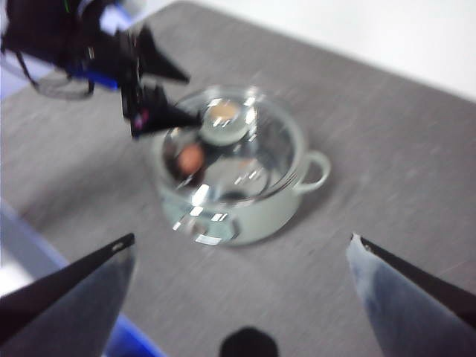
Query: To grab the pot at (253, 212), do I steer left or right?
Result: Pretty sure it's right.
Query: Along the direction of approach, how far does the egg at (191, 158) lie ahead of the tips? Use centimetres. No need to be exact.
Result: Roughly 40 cm.
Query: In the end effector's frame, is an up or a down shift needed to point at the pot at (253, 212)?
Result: Go down.
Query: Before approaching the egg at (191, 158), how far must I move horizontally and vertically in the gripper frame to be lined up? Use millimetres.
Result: It's 84 mm to the left and 94 mm down.
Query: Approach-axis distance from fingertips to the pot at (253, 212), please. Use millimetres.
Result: About 288 mm along the axis.
